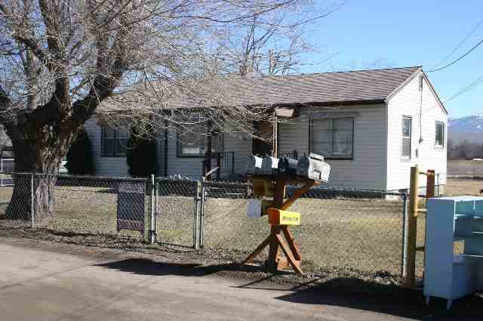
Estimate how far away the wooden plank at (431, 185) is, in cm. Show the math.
Edges: (430, 169), (430, 197)
Actual size ≈ 35.6 cm
Size in the image = 197 - 169 = 28 px
Focal length ≈ 570 px
Depth = focal length · actual size / size in the image = 570 · 35.6 / 28 = 724.7 cm
